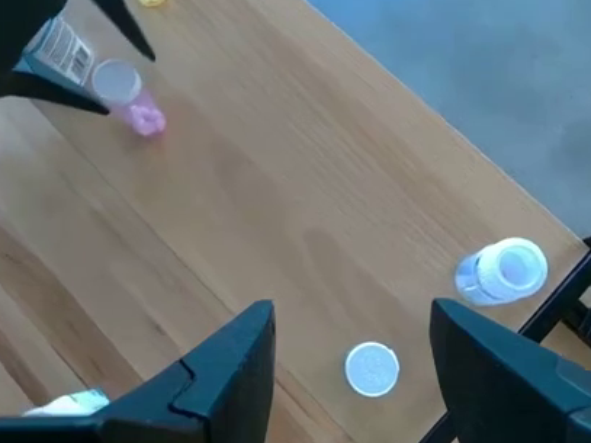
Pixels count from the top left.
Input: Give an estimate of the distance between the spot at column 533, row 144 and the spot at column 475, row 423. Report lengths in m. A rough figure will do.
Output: 1.42
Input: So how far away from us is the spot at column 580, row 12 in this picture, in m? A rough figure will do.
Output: 1.41
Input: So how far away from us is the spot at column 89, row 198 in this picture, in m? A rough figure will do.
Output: 0.48
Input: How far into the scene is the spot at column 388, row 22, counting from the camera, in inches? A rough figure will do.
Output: 56
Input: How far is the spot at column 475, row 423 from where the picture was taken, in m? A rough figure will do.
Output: 0.08
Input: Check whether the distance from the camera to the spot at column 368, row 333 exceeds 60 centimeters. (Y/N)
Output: N
